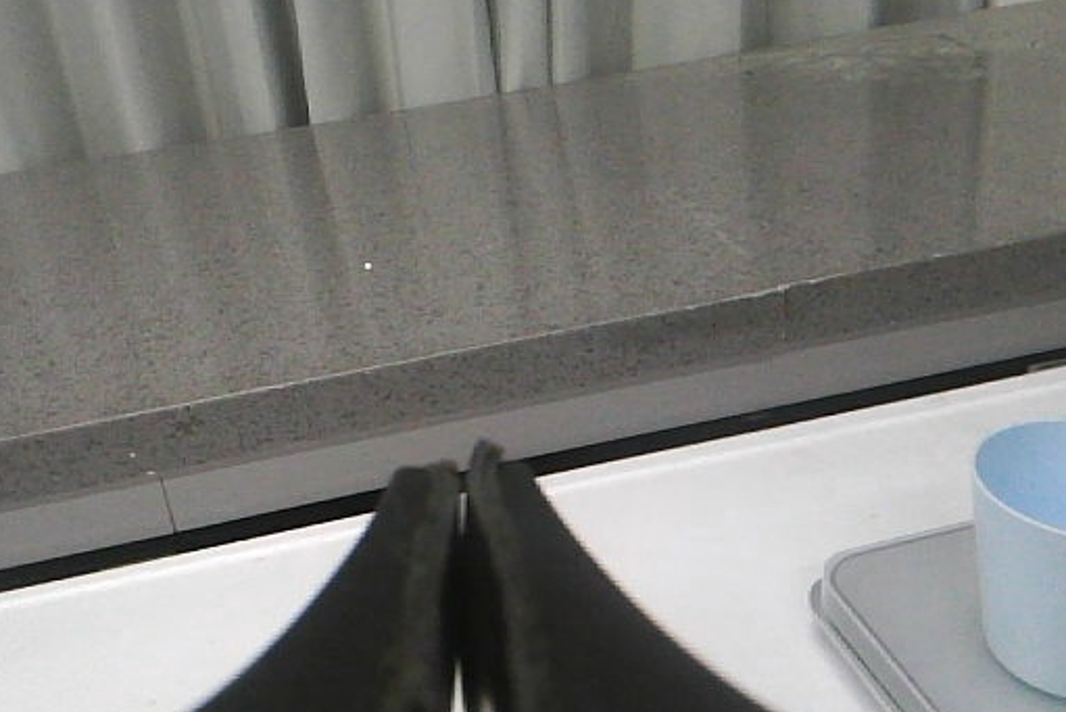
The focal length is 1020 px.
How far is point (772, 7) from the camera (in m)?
1.250
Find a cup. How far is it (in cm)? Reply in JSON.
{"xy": [1048, 475], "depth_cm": 40.5}
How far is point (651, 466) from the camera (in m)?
0.619
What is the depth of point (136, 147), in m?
1.132
